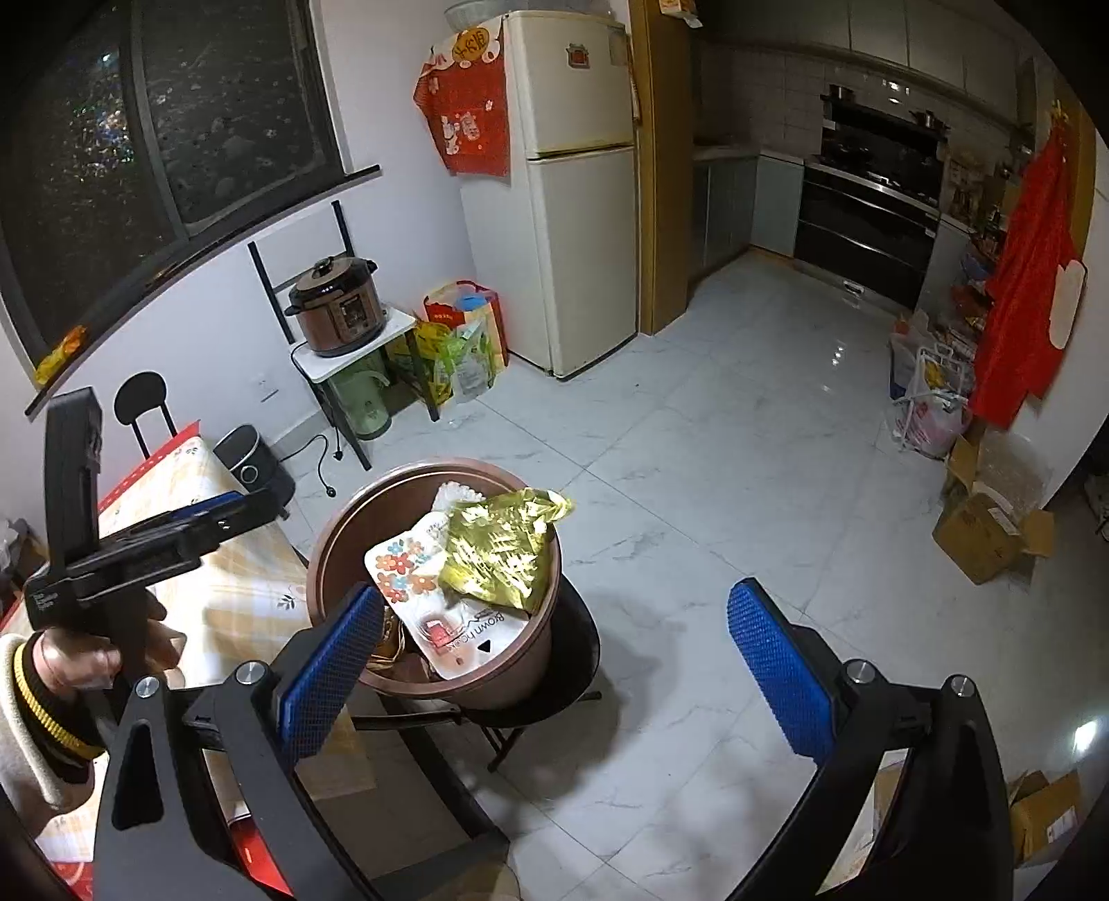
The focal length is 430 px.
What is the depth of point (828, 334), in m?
1.783
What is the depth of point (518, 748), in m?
0.811
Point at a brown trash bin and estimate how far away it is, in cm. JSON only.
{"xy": [387, 508], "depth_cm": 45.9}
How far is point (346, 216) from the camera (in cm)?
122.7
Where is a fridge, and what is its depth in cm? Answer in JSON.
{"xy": [552, 229], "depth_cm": 119.4}
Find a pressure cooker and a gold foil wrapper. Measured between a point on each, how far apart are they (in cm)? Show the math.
Pressure cooker: at (333, 301), depth ≈ 103.4 cm
Gold foil wrapper: at (498, 558), depth ≈ 35.2 cm
Offset across the image ≈ 78.4 cm
Depth offset = 103.4 - 35.2 = 68.2 cm
Distance = √(offset across the image² + depth offset²) = √(78.4² + 68.2²) = 103.9 cm
